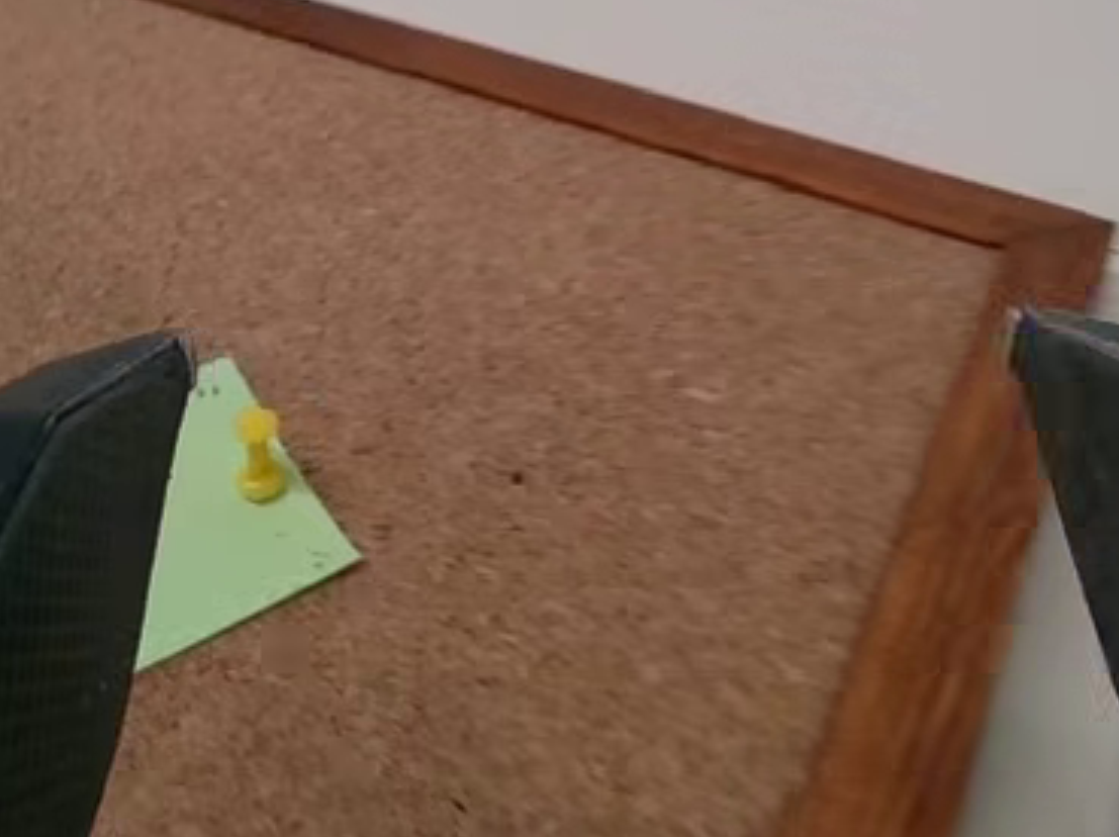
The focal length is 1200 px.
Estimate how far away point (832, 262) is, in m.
0.228
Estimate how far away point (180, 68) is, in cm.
28.6
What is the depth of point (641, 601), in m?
0.170
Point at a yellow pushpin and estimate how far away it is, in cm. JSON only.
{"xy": [265, 480], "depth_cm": 18.4}
